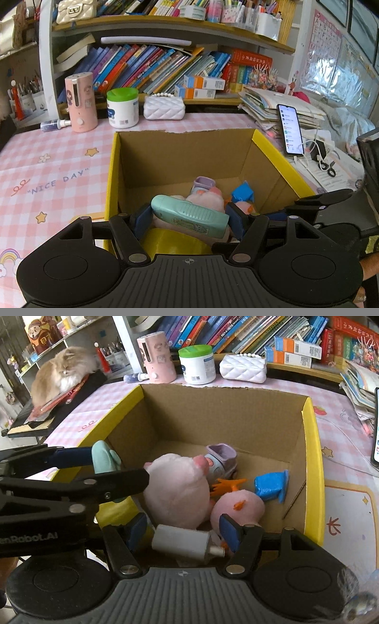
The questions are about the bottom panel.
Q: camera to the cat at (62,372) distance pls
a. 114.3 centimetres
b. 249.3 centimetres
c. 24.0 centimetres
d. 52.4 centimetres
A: d. 52.4 centimetres
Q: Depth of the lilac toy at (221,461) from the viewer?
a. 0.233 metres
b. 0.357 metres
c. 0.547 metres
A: a. 0.233 metres
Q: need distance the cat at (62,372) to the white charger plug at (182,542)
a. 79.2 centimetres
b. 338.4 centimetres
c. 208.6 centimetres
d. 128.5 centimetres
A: a. 79.2 centimetres
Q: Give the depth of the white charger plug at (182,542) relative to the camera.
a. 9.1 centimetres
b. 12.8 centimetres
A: b. 12.8 centimetres
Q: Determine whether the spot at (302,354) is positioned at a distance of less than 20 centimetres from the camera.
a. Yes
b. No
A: b. No
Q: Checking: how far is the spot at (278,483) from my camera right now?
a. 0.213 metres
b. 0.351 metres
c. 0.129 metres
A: a. 0.213 metres
